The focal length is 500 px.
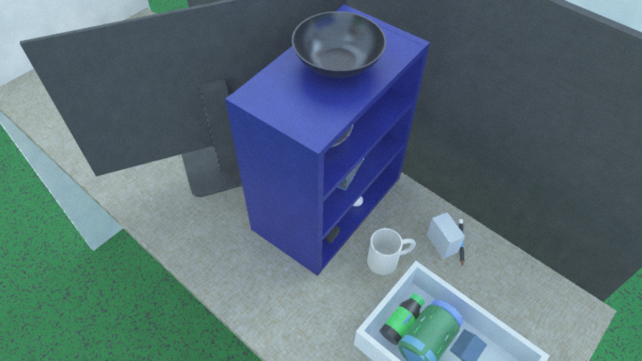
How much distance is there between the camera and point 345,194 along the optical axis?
106.2cm

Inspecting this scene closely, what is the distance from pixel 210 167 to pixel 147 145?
18.0 centimetres

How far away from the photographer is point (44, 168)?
174.1cm

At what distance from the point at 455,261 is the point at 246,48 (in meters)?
0.653

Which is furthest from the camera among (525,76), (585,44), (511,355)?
(525,76)

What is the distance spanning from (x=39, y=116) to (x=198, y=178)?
0.525 metres

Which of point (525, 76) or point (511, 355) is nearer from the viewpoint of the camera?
point (511, 355)

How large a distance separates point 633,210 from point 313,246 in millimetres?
702

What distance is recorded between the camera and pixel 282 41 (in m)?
1.063

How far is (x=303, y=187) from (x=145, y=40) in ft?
1.352

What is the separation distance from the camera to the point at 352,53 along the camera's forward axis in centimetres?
91.5

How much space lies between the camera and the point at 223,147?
1.208 meters

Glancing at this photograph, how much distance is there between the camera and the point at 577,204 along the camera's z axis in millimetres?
1192

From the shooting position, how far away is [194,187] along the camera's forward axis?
124.3 cm

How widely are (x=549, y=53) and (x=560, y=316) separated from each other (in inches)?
21.44

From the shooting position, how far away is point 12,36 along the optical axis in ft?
4.648

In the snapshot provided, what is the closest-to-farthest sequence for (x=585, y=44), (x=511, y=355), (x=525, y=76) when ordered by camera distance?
(x=585, y=44) → (x=511, y=355) → (x=525, y=76)

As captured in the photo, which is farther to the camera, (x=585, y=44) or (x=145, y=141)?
(x=145, y=141)

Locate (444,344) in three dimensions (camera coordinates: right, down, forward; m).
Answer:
(0.234, 0.311, 0.955)

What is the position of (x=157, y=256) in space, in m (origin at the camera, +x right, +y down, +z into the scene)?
(-0.370, 0.171, 1.139)

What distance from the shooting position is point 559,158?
3.762 ft

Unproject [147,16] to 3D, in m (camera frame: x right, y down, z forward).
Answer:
(-0.315, -0.298, 0.916)
